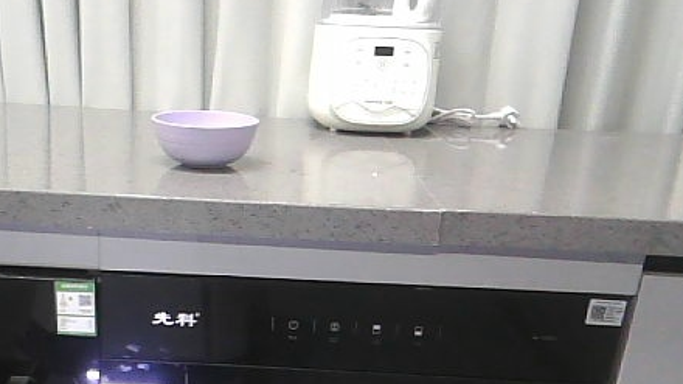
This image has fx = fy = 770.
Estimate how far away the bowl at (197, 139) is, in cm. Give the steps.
Real span ≈ 11.3 cm
Edge pixels: (159, 139), (252, 139)
Span in the image = 252 - 159 = 93 px
Depth = focal length · real span / span in the image = 770 · 11.3 / 93 = 93.6 cm
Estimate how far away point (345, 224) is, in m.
0.810
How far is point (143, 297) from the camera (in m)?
0.860
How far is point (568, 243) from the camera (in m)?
0.812
